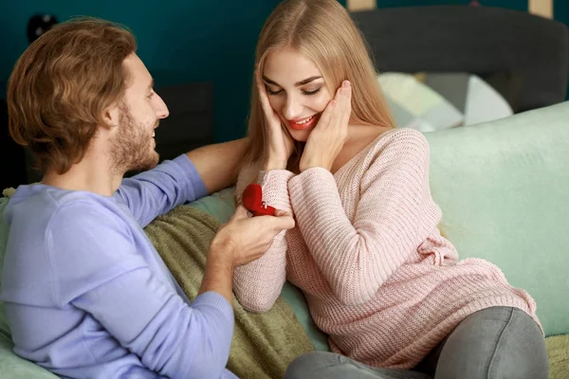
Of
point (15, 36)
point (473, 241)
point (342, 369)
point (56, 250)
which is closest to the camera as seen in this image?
point (56, 250)

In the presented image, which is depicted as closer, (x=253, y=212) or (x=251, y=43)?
(x=253, y=212)

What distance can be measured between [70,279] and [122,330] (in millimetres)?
114

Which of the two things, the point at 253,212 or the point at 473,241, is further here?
the point at 473,241

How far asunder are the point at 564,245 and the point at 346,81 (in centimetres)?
77

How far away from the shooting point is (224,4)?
3.53 meters

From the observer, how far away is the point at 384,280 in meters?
1.61

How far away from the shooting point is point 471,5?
349 centimetres

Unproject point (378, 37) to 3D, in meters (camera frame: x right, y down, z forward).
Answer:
(0.39, -0.63, 3.33)

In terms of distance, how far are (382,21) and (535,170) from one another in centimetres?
139

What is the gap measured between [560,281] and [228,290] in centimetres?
105

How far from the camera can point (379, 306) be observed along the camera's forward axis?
66.3 inches

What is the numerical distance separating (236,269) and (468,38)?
2.14 m

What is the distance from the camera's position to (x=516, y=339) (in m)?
1.49

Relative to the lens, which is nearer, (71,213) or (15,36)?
(71,213)

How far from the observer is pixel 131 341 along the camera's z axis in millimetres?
1272

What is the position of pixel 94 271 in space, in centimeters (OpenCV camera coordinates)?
(-29, 13, 123)

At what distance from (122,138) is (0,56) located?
193cm

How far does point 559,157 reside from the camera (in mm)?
2105

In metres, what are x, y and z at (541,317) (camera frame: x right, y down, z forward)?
(0.66, 0.33, 2.06)

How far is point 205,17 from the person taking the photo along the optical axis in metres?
3.50

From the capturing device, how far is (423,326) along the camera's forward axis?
166 centimetres

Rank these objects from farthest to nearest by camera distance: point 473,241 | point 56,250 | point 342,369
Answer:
point 473,241 → point 342,369 → point 56,250
